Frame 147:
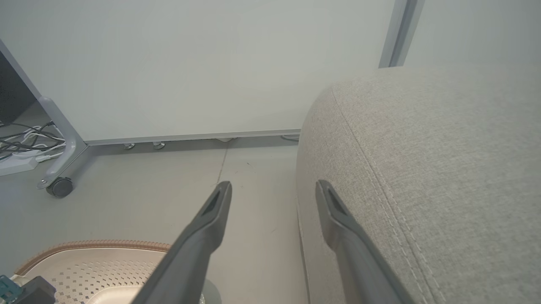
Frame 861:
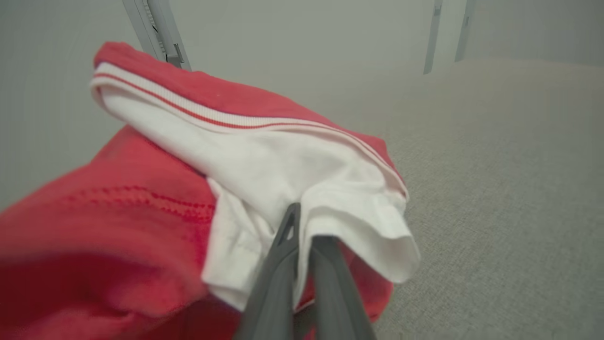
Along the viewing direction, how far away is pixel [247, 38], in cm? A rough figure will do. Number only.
53
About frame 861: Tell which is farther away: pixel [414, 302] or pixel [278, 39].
pixel [278, 39]
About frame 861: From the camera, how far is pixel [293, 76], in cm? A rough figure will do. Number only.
66
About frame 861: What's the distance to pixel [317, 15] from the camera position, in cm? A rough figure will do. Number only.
61
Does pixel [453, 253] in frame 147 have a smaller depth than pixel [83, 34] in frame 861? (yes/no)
Yes.
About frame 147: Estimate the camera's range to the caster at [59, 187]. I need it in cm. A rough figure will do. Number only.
61
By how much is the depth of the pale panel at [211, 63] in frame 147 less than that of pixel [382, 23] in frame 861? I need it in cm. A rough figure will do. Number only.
23
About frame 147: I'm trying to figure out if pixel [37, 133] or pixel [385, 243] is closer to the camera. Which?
pixel [385, 243]
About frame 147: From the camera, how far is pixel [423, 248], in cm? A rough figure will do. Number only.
12
